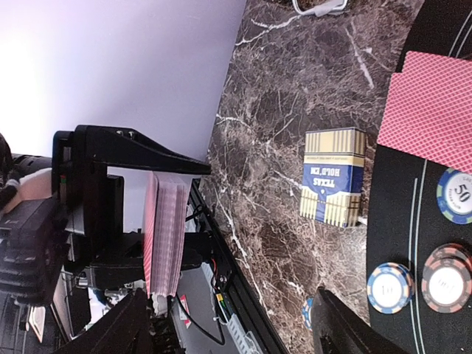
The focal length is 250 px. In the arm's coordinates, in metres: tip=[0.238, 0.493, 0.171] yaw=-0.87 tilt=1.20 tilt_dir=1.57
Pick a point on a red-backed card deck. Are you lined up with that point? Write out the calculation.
Red-backed card deck: at (426, 123)
Where the gripper would land if lowered vertically: (405, 258)
Error right in the image ≈ 0.037 m
Error up in the image ≈ 0.098 m
Image right, in the arm's axes = (cos(yaw), sin(yaw)) = (cos(-0.87), sin(-0.87)) = (0.645, -0.764)
Image up, in the arm's axes = (-sin(yaw), cos(yaw)) = (0.764, 0.645)
Move = error right × image right + error up × image up = 0.037 × (0.645, -0.764) + 0.098 × (0.764, 0.645) = (0.099, 0.035) m
Target = tip + move = (0.238, 0.493) + (0.099, 0.035) = (0.337, 0.528) m
Distance to move = √(0.099² + 0.035²) = 0.105 m
Lined up (within 0.02 m)? 0.105 ≥ 0.02, so no
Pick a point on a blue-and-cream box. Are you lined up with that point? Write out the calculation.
Blue-and-cream box: at (335, 151)
Where the gripper would land if lowered vertically: (405, 258)
Error right in the image ≈ -0.055 m
Error up in the image ≈ 0.099 m
Image right, in the arm's axes = (cos(yaw), sin(yaw)) = (cos(-0.87), sin(-0.87)) = (0.645, -0.764)
Image up, in the arm's axes = (-sin(yaw), cos(yaw)) = (0.764, 0.645)
Move = error right × image right + error up × image up = -0.055 × (0.645, -0.764) + 0.099 × (0.764, 0.645) = (0.040, 0.106) m
Target = tip + move = (0.238, 0.493) + (0.040, 0.106) = (0.278, 0.599) m
Distance to move = √(0.040² + 0.106²) = 0.113 m
Lined up (within 0.02 m)? 0.113 ≥ 0.02, so no
